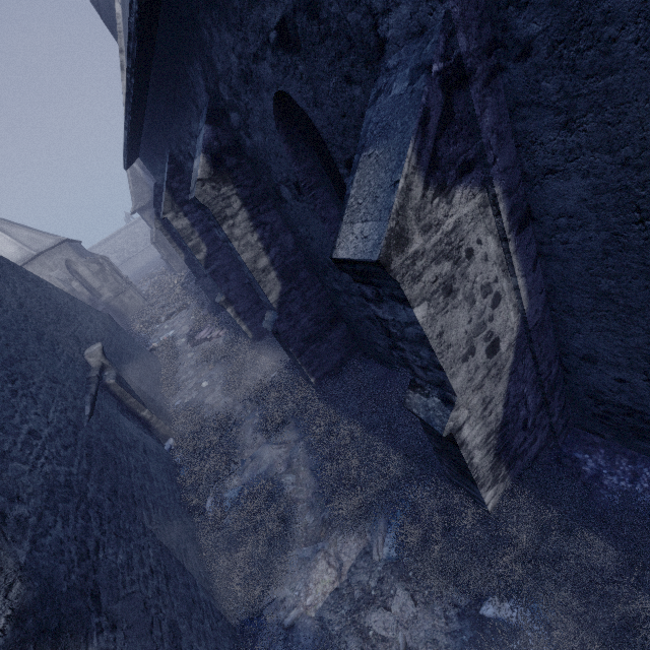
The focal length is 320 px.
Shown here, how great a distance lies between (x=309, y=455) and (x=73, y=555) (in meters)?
3.89

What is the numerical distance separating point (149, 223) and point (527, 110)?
120 ft

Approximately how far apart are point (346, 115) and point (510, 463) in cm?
437

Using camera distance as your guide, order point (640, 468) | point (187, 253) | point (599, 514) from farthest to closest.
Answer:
1. point (187, 253)
2. point (640, 468)
3. point (599, 514)

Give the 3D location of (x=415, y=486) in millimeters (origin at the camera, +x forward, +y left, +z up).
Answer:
(4969, -1390, -2477)

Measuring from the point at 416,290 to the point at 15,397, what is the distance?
228 inches

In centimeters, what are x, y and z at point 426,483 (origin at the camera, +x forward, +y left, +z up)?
(490, -152, -240)

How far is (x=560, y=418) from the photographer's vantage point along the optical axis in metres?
4.27

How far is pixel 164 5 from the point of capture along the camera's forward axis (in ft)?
14.7

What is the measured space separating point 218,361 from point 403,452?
29.0 ft

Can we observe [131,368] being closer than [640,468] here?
No

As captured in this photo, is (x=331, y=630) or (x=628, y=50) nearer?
(x=628, y=50)

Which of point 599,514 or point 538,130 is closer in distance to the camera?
point 538,130

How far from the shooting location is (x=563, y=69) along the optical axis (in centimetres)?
218

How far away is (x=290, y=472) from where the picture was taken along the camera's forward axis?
642 cm

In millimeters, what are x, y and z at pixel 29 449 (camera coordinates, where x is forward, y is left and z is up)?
(4059, 3684, -1554)

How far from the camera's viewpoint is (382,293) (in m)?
2.77

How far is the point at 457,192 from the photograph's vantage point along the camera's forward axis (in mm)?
2566

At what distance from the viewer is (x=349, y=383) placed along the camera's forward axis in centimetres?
744

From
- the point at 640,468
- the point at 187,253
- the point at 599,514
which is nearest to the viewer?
the point at 599,514

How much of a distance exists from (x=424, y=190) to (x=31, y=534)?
4676mm

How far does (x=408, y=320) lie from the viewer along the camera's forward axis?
2.76 m

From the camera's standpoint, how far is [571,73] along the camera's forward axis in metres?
2.16
